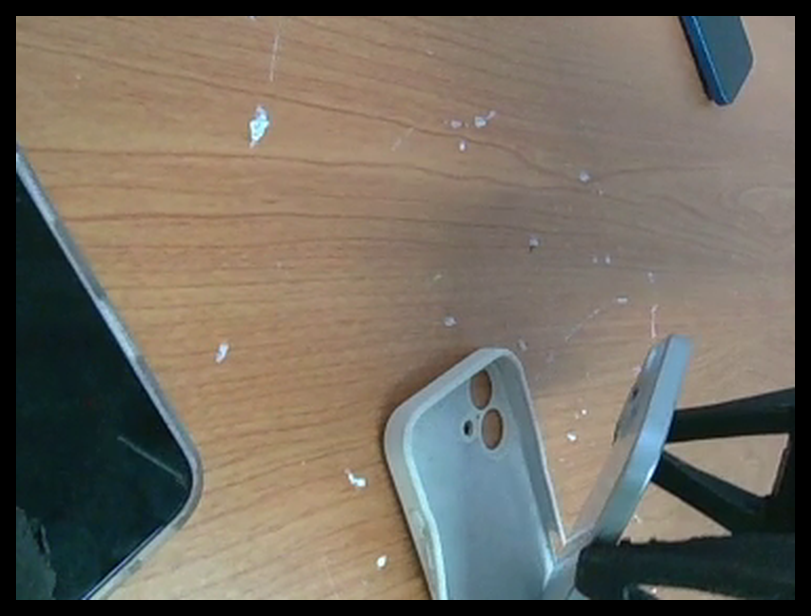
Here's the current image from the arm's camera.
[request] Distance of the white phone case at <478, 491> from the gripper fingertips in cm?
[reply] 23.3
